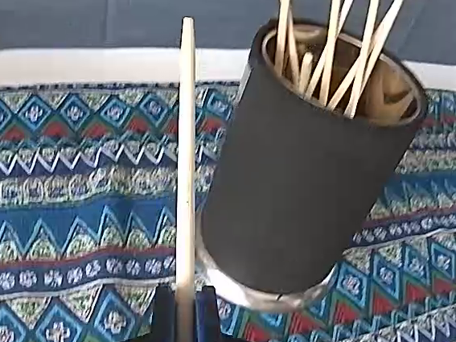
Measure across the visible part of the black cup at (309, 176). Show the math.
Real size ≈ 9.7 cm
Opposite edges: (221, 150), (377, 197)
Size in the image = √((377 - 221)² + (197 - 150)²) = 163 px
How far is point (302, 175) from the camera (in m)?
0.255
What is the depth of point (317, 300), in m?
0.344
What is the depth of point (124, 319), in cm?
30.3
